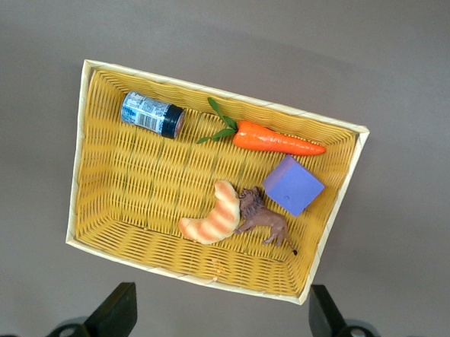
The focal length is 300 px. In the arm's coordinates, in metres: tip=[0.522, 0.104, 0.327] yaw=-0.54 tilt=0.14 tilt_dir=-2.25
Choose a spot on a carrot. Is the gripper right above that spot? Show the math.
Carrot: pixel (251, 136)
Going straight down, the gripper lands at: (240, 171)
Gap right in the picture ≈ 0.018 m
Gap up in the picture ≈ 0.059 m
Picture right, in the arm's axes = (cos(yaw), sin(yaw)) = (cos(-0.54), sin(-0.54)) = (0.858, -0.514)
Picture up, in the arm's axes = (-sin(yaw), cos(yaw)) = (0.514, 0.858)
Move = gap right × picture right + gap up × picture up = 0.018 × (0.858, -0.514) + 0.059 × (0.514, 0.858) = (0.046, 0.041) m
New position = tip + move = (0.522, 0.104) + (0.046, 0.041) = (0.568, 0.145) m
Length of the move = √(0.046² + 0.041²) = 0.062 m
Lined up (within 0.02 m)? 0.062 ≥ 0.02, so no
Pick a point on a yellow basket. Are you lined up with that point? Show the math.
Yellow basket: pixel (139, 180)
Going straight down, the gripper lands at: (240, 171)
Gap right in the picture ≈ -0.167 m
Gap up in the picture ≈ -0.014 m
Picture right, in the arm's axes = (cos(yaw), sin(yaw)) = (cos(-0.54), sin(-0.54)) = (0.858, -0.514)
Picture up, in the arm's axes = (-sin(yaw), cos(yaw)) = (0.514, 0.858)
Move = gap right × picture right + gap up × picture up = -0.167 × (0.858, -0.514) + (-0.014) × (0.514, 0.858) = (-0.150, 0.074) m
New position = tip + move = (0.522, 0.104) + (-0.150, 0.074) = (0.372, 0.178) m
Length of the move = √((-0.150)² + 0.074²) = 0.167 m
Lined up (within 0.02 m)? 0.167 ≥ 0.02, so no
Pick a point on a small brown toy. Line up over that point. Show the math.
Small brown toy: pixel (254, 212)
Going straight down, the gripper lands at: (240, 171)
Gap right in the picture ≈ 0.021 m
Gap up in the picture ≈ -0.061 m
Picture right, in the arm's axes = (cos(yaw), sin(yaw)) = (cos(-0.54), sin(-0.54)) = (0.858, -0.514)
Picture up, in the arm's axes = (-sin(yaw), cos(yaw)) = (0.514, 0.858)
Move = gap right × picture right + gap up × picture up = 0.021 × (0.858, -0.514) + (-0.061) × (0.514, 0.858) = (-0.013, -0.063) m
New position = tip + move = (0.522, 0.104) + (-0.013, -0.063) = (0.509, 0.041) m
Length of the move = √((-0.013)² + (-0.063)²) = 0.064 m
Already lined up (within 0.02 m)? 0.064 ≥ 0.02, so no
